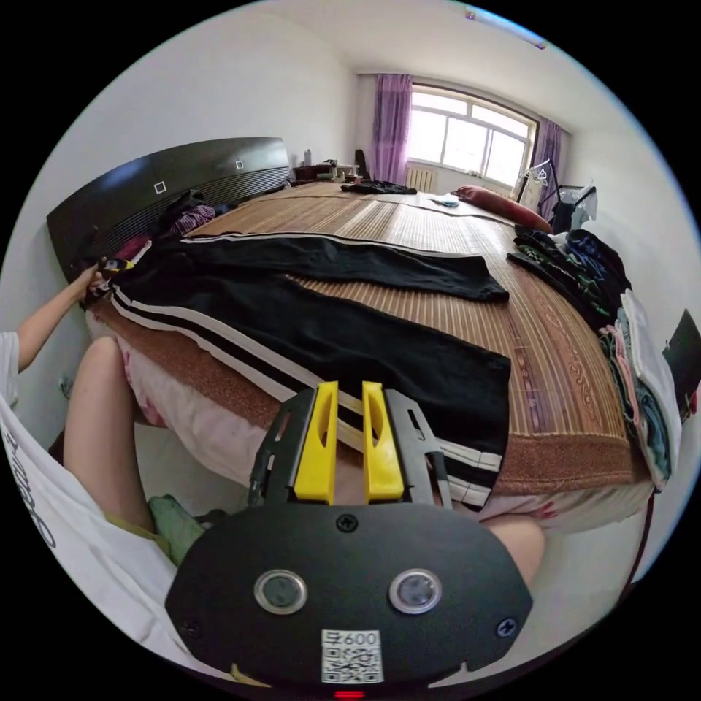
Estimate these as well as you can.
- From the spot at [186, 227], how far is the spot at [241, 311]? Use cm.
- approximately 97.3 centimeters
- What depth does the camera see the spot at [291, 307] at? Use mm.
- approximately 317 millimeters
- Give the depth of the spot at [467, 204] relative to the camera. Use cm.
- approximately 105.7 centimeters
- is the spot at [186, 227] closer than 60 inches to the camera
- yes
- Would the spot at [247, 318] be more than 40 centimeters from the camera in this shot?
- no
